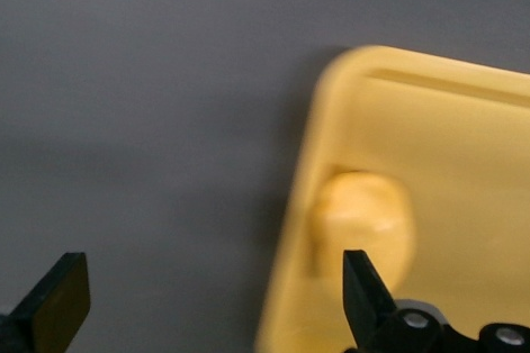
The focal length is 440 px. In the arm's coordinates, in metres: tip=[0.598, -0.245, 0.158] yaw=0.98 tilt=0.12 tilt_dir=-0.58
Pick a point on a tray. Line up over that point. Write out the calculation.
Tray: pixel (487, 166)
Where the gripper would land: (229, 154)
Error right in the image ~ 0.189 m
Error up in the image ~ -0.013 m
Image right, in the arm's axes = (cos(yaw), sin(yaw)) = (cos(0.98), sin(0.98)) = (0.557, 0.830)
Image up, in the arm's axes = (-sin(yaw), cos(yaw)) = (-0.830, 0.557)
Move = error right * image right + error up * image up = 0.189 * (0.557, 0.830) + (-0.013) * (-0.830, 0.557) = (0.116, 0.150) m
Target = tip + move = (0.598, -0.245) + (0.116, 0.150) = (0.714, -0.095) m
Distance to move = sqrt(0.116**2 + 0.150**2) = 0.190 m
Lined up before moving (within 0.02 m)? 0.190 >= 0.02, so no
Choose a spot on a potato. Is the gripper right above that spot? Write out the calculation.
Potato: pixel (364, 218)
Where the gripper would land: (229, 154)
Error right in the image ~ 0.090 m
Error up in the image ~ -0.035 m
Image right, in the arm's axes = (cos(yaw), sin(yaw)) = (cos(0.98), sin(0.98)) = (0.557, 0.830)
Image up, in the arm's axes = (-sin(yaw), cos(yaw)) = (-0.830, 0.557)
Move = error right * image right + error up * image up = 0.090 * (0.557, 0.830) + (-0.035) * (-0.830, 0.557) = (0.079, 0.055) m
Target = tip + move = (0.598, -0.245) + (0.079, 0.055) = (0.677, -0.190) m
Distance to move = sqrt(0.079**2 + 0.055**2) = 0.096 m
Lined up (within 0.02 m)? 0.096 >= 0.02, so no
